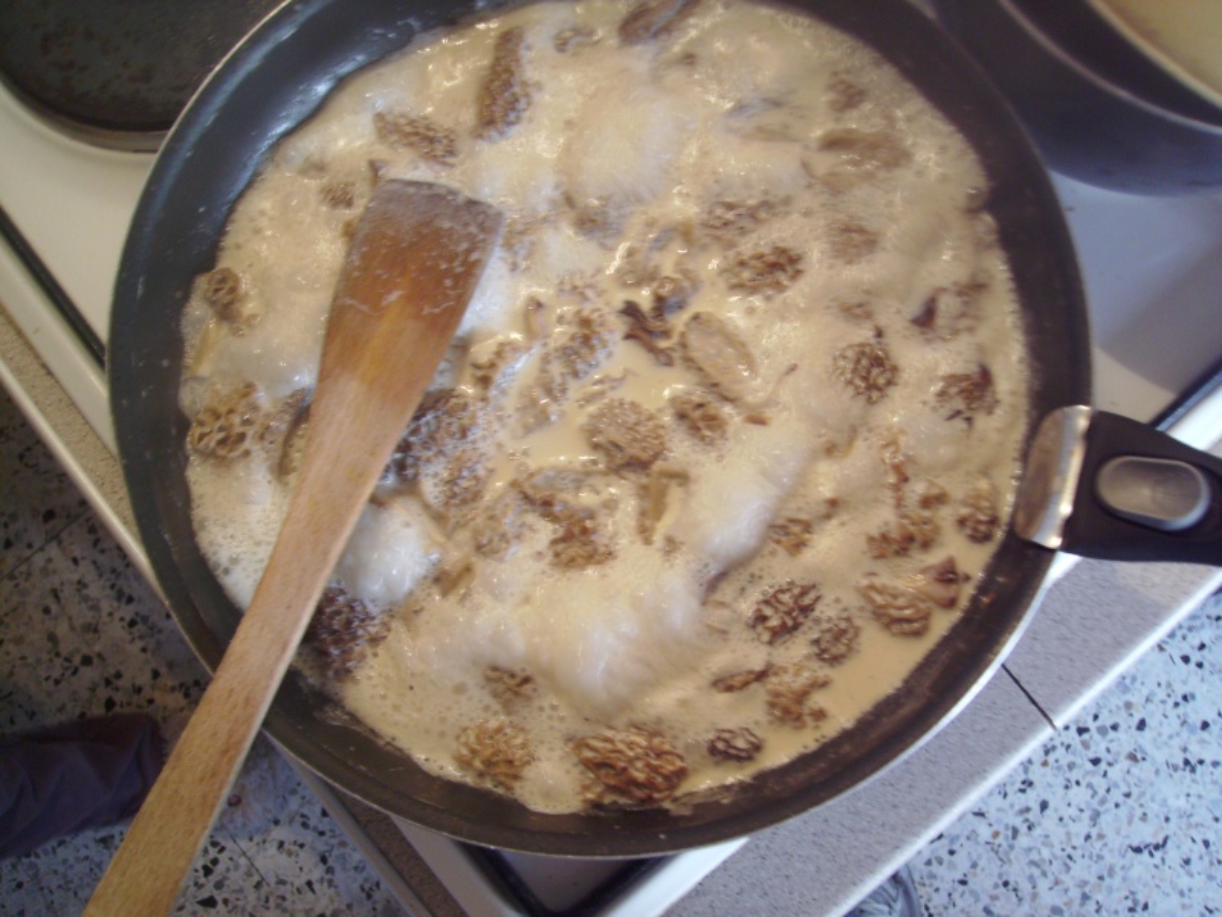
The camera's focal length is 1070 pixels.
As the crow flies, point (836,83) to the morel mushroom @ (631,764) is 244mm.
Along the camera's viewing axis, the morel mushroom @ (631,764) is 322mm out.
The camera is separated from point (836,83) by 380mm.
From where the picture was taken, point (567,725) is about 337mm away.
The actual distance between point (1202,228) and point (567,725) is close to 268mm.
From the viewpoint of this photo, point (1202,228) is 359mm away.
